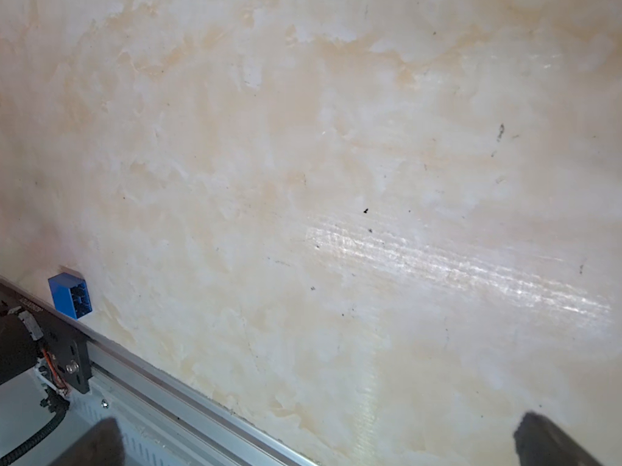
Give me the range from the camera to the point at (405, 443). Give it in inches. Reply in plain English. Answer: In this image, the depth of the point at (405, 443) is roughly 9.4 inches.
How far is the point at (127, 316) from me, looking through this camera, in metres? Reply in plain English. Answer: The point at (127, 316) lies at roughly 0.370 metres from the camera.
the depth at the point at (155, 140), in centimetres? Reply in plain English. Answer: The distance from the camera to the point at (155, 140) is 27.9 centimetres.
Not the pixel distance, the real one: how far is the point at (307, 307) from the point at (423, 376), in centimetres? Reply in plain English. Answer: distance from the point at (307, 307) to the point at (423, 376) is roughly 7.4 centimetres
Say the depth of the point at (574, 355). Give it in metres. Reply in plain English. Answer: From the lens, the point at (574, 355) is about 0.173 metres away.
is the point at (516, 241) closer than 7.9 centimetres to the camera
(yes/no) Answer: no
